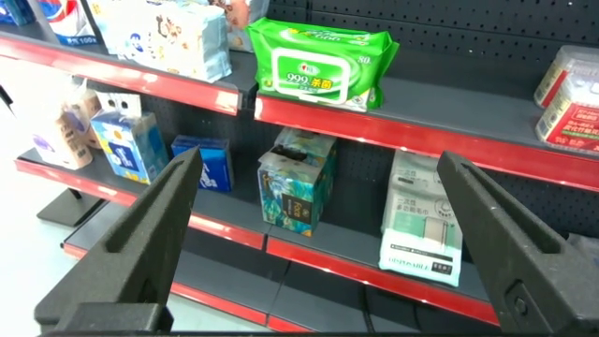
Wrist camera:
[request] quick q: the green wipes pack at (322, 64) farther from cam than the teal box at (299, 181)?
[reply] No
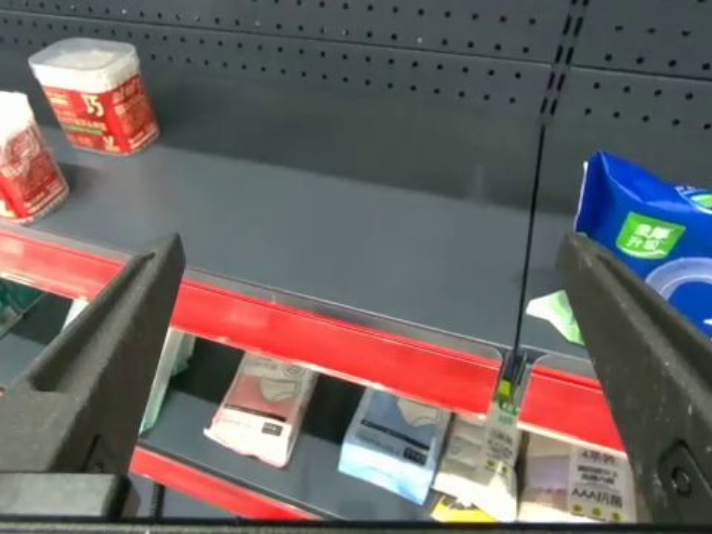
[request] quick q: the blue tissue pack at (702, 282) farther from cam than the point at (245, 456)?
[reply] No
